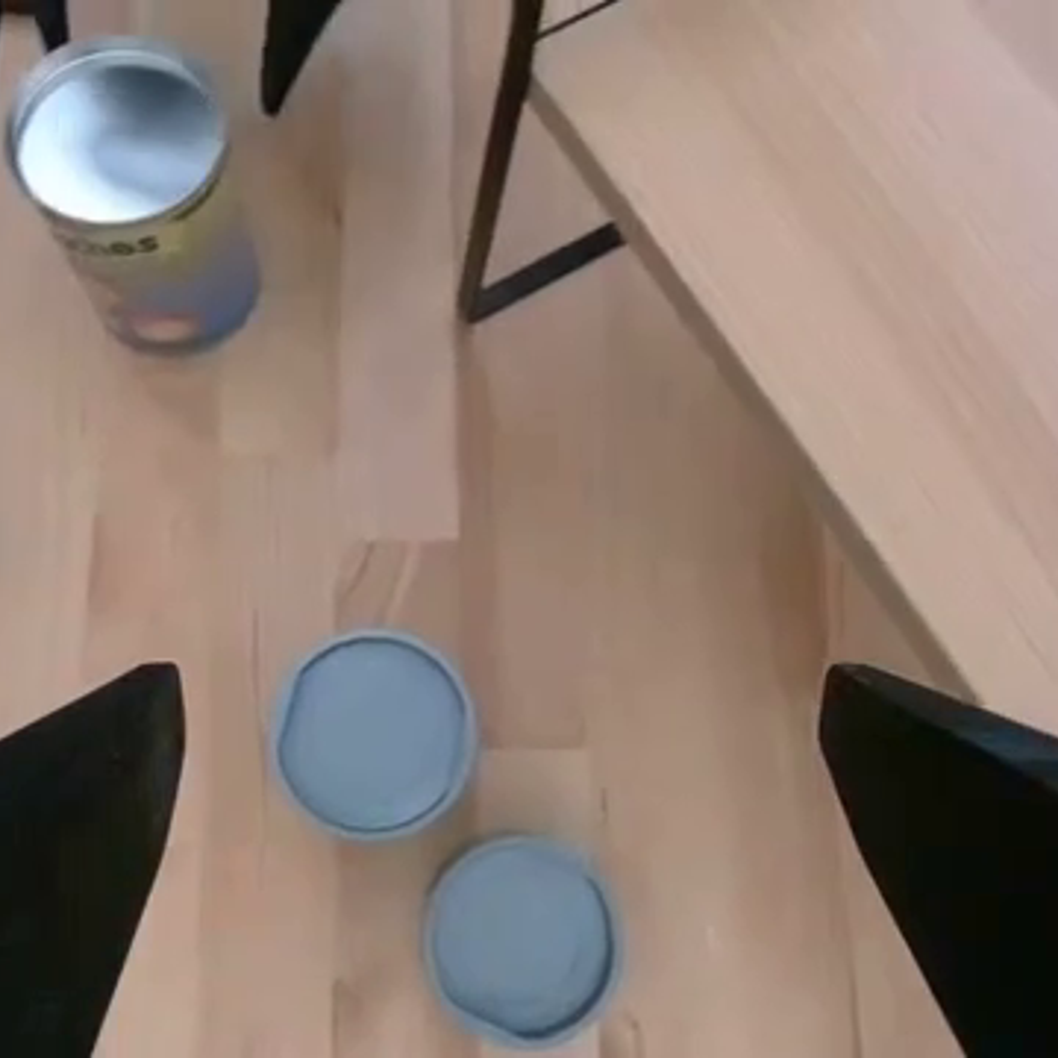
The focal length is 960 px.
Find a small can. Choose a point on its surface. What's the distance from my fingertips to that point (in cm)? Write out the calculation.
Where the fingertips would meet: at (522, 696), depth ≈ 10.9 cm
Small can: at (119, 119), depth ≈ 29.0 cm
Ahead = object depth − fingertip depth = 29.0 − 10.9 = 18.1 cm
Right of the fingertips ≈ -10.5 cm
Down from the fingertips ≈ -14.5 cm
Total distance = √(ahead² + right² + down²) = √(18.1² + (-10.5)² + (-14.5)²) = 25.5 cm
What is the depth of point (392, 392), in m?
0.379
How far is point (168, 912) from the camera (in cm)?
33.0
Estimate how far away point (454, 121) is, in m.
0.408
